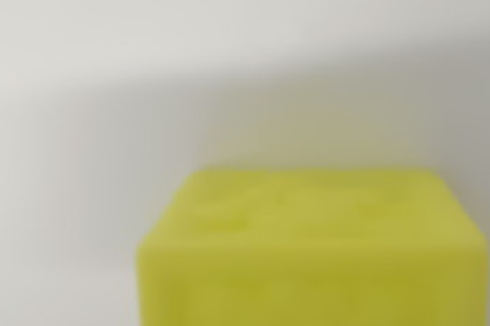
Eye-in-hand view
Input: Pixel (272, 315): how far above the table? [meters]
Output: 0.053 m.
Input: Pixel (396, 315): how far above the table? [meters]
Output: 0.052 m.
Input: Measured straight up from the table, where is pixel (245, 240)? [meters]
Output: 0.044 m.
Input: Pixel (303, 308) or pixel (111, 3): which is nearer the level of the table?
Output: Pixel (111, 3).
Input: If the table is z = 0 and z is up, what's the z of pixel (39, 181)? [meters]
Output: 0.000 m.
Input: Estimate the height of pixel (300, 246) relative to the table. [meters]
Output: 0.046 m.
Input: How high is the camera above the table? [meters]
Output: 0.150 m.
